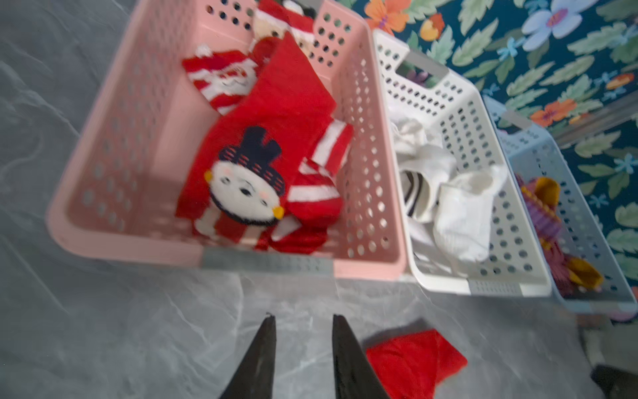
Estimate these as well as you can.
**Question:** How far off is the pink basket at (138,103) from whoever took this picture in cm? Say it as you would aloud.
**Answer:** Sixteen centimetres

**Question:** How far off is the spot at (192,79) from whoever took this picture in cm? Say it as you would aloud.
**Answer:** Twenty-three centimetres

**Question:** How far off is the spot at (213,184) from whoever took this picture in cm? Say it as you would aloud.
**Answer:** Eighteen centimetres

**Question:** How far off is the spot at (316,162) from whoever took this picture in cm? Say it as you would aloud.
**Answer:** Twenty-two centimetres

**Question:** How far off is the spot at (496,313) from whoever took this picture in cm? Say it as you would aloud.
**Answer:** Thirty-two centimetres

